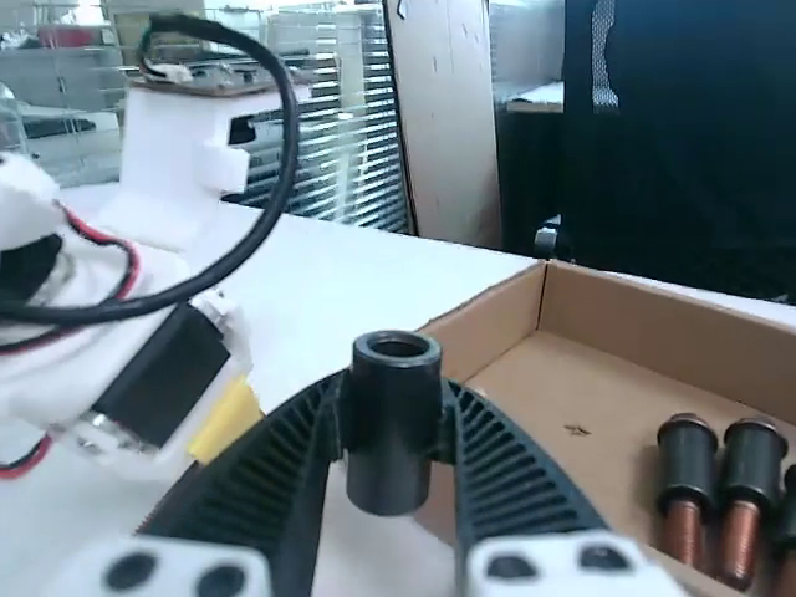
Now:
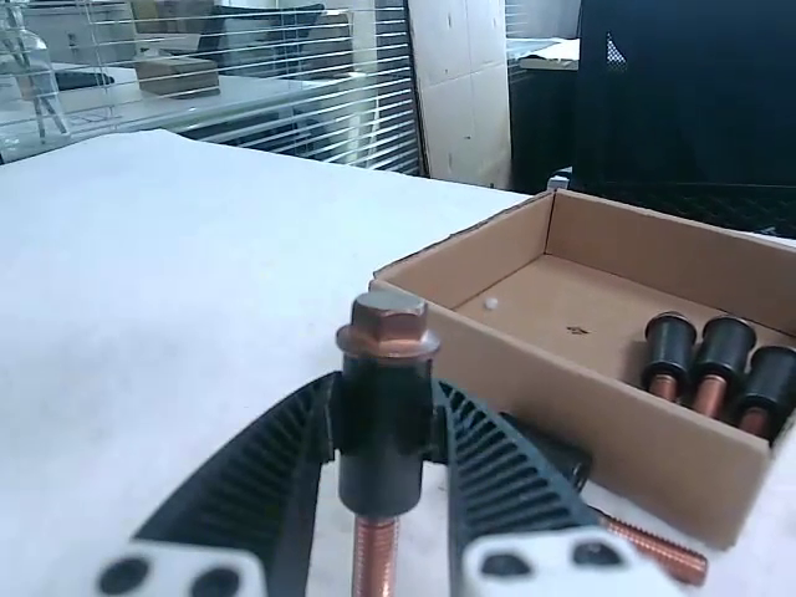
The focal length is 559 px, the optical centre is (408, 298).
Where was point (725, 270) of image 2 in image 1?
[739, 357]
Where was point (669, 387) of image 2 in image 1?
[692, 517]
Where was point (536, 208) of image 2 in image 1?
[527, 282]
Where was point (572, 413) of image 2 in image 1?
hidden
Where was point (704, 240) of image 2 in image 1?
[714, 323]
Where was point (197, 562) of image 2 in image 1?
on the gripper
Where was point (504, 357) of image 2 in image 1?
hidden
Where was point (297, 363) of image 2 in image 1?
hidden
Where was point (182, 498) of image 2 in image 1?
on the gripper
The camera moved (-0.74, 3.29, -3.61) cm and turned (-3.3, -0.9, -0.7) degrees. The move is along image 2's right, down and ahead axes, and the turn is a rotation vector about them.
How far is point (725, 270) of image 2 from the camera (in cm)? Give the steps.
Same point in image 1: (739, 357)
Lens distortion: small
Without the rotation = (739, 357) rotated by (3.3, 0.9, 0.7) degrees = (749, 329)
Shift in y = 329 − 270 = 59 px
Pixels from centre = 329 − 298 = 31 px
Depth = (focal length × move down − pixels from centre × move ahead) ÷ shift = (559 × 3.29 − 31 × (-3.61)) ÷ 59 = (1839.11 − (-111.91)) ÷ 59 = 1951.02 ÷ 59 = 33.1 cm
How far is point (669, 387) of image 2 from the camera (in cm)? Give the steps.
Same point in image 1: (692, 517)
Lens distortion: small
Without the rotation = (692, 517) rotated by (3.3, 0.9, 0.7) degrees = (695, 486)
Shift in y = 486 − 387 = 99 px
Pixels from centre = 486 − 298 = 188 px
Depth = (focal length × move down − pixels from centre × move ahead) ÷ shift = (559 × 3.29 − 188 × (-3.61)) ÷ 99 = (1839.11 − (-678.68)) ÷ 99 = 2517.79 ÷ 99 = 25.4 cm
